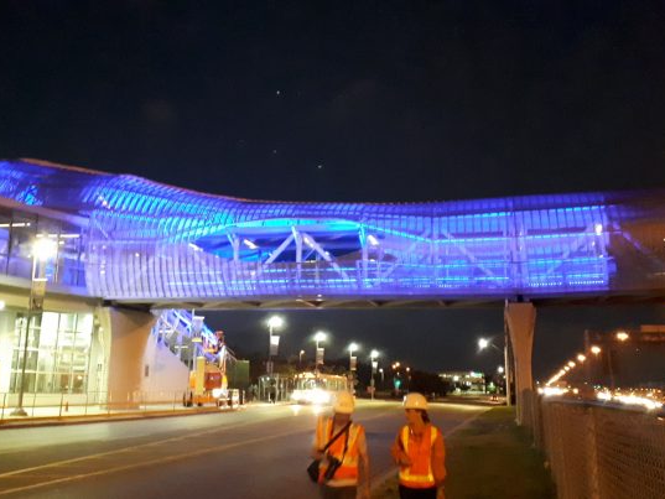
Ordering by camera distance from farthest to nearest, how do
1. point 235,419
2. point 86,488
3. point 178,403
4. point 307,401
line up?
point 307,401
point 178,403
point 235,419
point 86,488

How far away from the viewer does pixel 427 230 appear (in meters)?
42.8

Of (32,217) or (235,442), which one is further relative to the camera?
(32,217)

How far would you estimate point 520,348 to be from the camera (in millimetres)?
41111

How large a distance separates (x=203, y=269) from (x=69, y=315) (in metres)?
9.48

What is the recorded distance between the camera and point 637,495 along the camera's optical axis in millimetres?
5162

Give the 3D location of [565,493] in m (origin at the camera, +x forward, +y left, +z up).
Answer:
(8.76, -2.73, -2.86)

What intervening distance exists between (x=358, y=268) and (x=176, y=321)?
21242 mm

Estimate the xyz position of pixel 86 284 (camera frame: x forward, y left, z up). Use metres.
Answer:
(44.17, 15.05, -2.12)

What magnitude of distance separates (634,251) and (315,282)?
17141mm

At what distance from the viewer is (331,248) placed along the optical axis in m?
49.6

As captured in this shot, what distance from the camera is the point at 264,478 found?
47.2 ft

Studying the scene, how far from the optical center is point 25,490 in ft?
38.5

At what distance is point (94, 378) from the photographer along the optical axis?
44995 millimetres

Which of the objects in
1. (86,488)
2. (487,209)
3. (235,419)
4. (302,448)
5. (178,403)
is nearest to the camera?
(86,488)

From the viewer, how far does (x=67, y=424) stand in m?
29.6

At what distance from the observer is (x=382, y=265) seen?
41.8m

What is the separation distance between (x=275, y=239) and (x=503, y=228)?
583 inches

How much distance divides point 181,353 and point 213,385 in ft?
30.4

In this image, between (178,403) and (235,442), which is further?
(178,403)

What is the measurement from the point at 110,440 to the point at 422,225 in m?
25.0

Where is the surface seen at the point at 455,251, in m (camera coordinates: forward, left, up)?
(41.60, -6.87, -0.14)

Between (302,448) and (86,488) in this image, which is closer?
(86,488)
